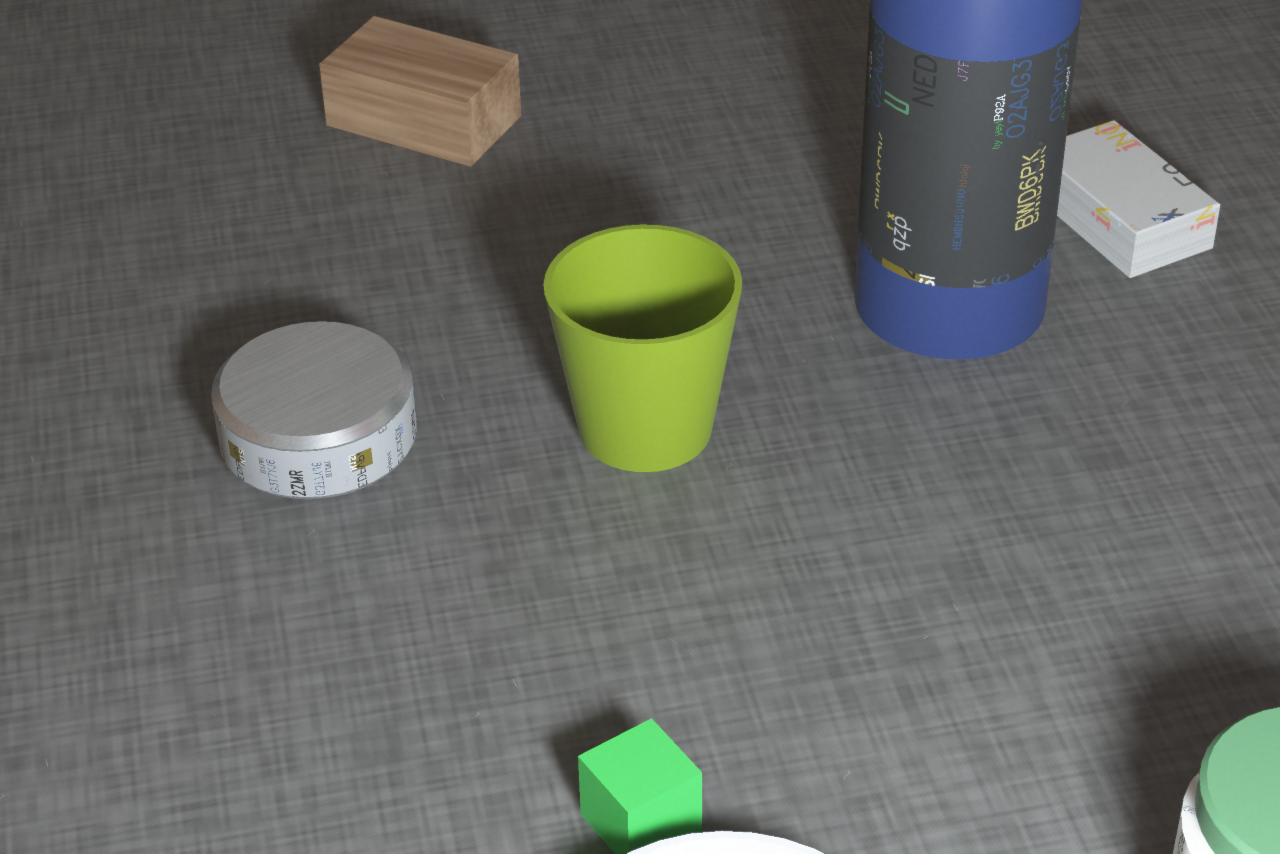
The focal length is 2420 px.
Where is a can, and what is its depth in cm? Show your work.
Location: (314, 410)
Opposite edges: (216, 426), (413, 394)
Apparent size = √((413 - 216)² + (426 - 394)²) = 200 px
True size ≈ 8.3 cm
Distance = focal length × true size / apparent size = 2420 × 8.3 / 200 = 100.4 cm
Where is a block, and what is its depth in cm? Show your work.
Location: (421, 90)
Opposite edges: (320, 64), (519, 117)
Apparent size = √((519 - 320)² + (117 - 64)²) = 206 px
True size ≈ 10.3 cm
Distance = focal length × true size / apparent size = 2420 × 10.3 / 206 = 121.0 cm
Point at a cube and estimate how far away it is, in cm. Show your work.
Location: (639, 789)
Opposite edges: (612, 738), (664, 839)
Apparent size = √((664 - 612)² + (839 - 738)²) = 114 px
True size ≈ 4.0 cm
Distance = focal length × true size / apparent size = 2420 × 4.0 / 114 = 84.9 cm
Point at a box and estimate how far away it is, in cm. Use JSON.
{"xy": [1132, 201], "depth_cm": 113.0}
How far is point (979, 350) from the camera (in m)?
1.083
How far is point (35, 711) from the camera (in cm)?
92.9
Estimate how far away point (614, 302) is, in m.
1.045
